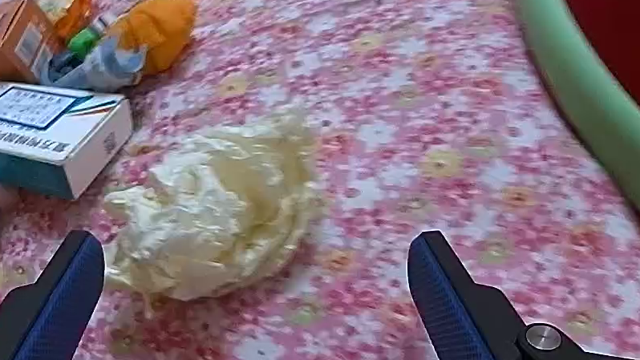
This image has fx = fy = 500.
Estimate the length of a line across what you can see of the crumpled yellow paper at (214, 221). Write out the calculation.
Physical span ≈ 4.8 cm
Edges: (192, 135), (232, 290)
Span in the image = √((232 − 192)² + (290 − 135)²) = 160 px
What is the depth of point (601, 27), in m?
0.26
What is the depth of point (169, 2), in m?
0.23
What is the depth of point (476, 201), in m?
0.15
